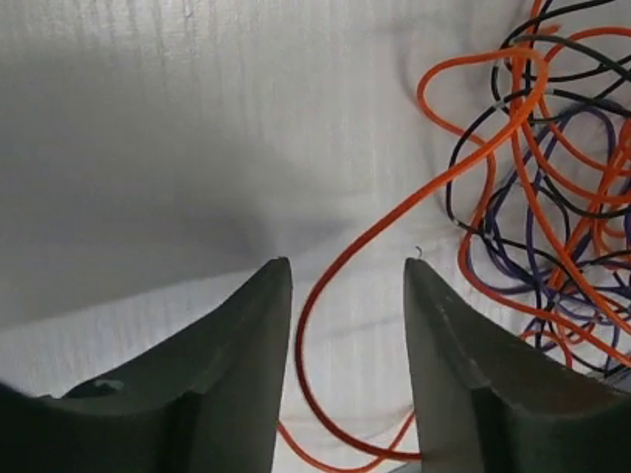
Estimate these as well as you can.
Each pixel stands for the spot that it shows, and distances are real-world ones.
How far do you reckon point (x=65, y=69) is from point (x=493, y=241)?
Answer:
Approx. 5.2 inches
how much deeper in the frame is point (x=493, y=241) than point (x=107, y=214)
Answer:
Approx. 2.3 inches
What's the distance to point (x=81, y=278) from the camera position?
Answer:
Approx. 5.4 inches
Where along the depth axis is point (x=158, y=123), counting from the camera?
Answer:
Approx. 5.1 inches
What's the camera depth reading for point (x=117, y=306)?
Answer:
Approx. 5.6 inches
